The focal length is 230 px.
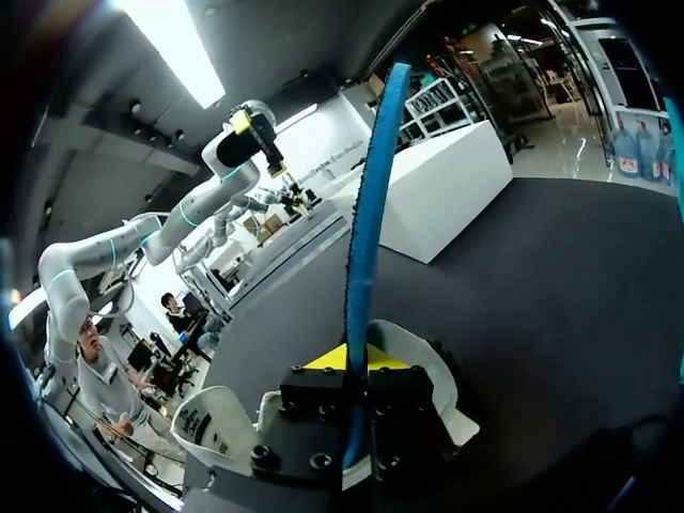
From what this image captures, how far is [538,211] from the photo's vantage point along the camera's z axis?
10.52 inches

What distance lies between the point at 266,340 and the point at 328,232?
28.31 inches

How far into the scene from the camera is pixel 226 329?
0.805 meters

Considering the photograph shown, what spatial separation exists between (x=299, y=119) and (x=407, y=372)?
508.8 centimetres

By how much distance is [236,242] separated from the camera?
412.6 cm

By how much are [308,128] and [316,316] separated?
4.765m

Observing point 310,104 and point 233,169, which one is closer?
point 233,169

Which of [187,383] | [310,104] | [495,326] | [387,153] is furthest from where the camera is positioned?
[310,104]

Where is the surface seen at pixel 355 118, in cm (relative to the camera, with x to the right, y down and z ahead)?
(-6.4, -319.6, 421.9)

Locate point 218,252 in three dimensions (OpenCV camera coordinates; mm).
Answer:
(-2929, -215, 4062)

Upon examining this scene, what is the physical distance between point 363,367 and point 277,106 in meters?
5.197

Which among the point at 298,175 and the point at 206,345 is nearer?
the point at 206,345

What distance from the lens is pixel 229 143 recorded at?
30.8 cm

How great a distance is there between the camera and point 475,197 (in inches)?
13.88

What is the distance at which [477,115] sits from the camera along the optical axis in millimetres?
2261

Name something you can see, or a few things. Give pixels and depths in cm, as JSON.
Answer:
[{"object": "shoe", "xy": [428, 354], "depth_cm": 11.5}, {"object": "insole", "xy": [369, 236], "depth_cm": 7.7}]

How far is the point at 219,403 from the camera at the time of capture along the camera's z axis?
10.8cm

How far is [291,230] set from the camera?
2053 mm
